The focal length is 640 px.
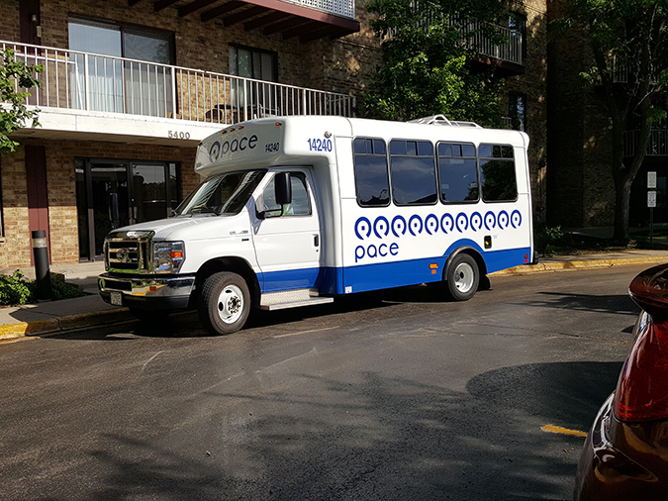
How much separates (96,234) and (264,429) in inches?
504

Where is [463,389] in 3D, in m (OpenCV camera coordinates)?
(1.08, 1.16, 5.33)

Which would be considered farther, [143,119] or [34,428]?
[143,119]

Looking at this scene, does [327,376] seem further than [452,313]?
No

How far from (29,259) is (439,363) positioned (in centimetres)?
1205

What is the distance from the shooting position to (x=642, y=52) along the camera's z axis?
1976 cm

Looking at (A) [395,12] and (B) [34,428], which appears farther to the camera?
(A) [395,12]

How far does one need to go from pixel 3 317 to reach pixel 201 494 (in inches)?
271

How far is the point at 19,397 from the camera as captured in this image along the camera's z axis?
5.63 meters

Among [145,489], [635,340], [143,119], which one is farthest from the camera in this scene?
[143,119]

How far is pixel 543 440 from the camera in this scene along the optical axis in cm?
418

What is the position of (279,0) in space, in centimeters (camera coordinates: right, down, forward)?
(-144, -662, 1702)

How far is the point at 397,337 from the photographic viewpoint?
24.9 ft

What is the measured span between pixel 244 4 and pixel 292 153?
9502mm

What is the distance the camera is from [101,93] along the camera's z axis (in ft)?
48.3

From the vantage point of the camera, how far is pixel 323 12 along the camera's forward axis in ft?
58.5

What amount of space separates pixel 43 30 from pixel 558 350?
1359 centimetres

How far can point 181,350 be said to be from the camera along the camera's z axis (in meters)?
7.32

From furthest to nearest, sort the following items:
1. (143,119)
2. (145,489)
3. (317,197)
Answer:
1. (143,119)
2. (317,197)
3. (145,489)

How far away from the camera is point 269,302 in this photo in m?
8.48

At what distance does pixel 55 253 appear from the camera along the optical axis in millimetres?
15380

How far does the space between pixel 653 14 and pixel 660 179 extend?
15499 millimetres

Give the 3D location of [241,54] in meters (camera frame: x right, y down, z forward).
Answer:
(-2.66, -5.65, 18.56)
